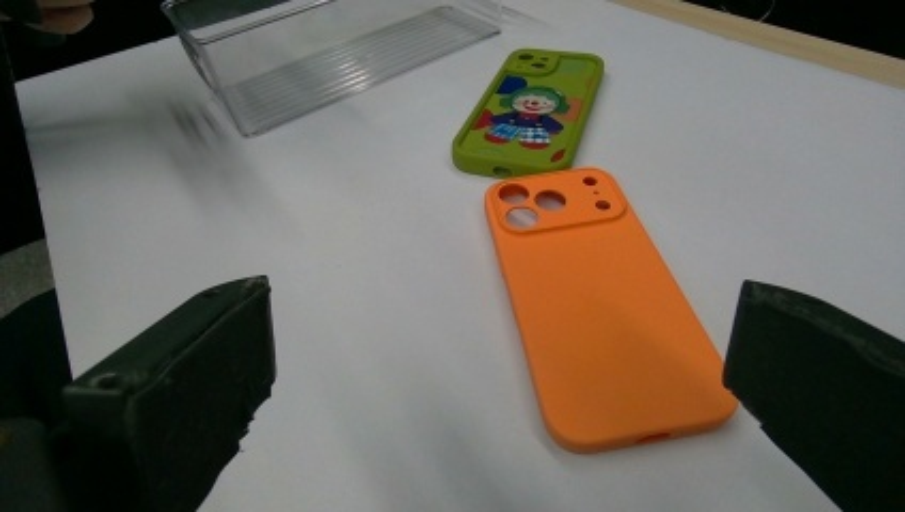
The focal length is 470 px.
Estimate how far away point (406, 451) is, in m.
0.183
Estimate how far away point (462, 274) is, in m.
0.241
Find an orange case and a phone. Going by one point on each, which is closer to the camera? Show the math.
Orange case: at (624, 357), depth ≈ 18.9 cm
Phone: at (524, 129), depth ≈ 30.4 cm
Compare the depths: 18.9 < 30.4
Closer to the camera: orange case
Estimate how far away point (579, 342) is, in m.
0.195
